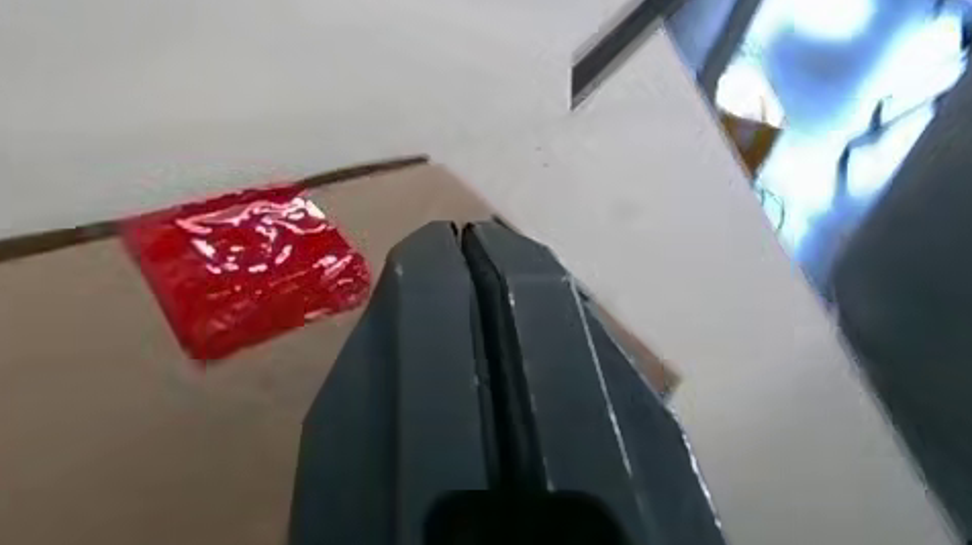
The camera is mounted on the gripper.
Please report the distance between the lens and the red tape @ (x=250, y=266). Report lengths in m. ~0.166 meters
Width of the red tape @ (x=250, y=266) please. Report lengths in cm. ~4.2 centimeters
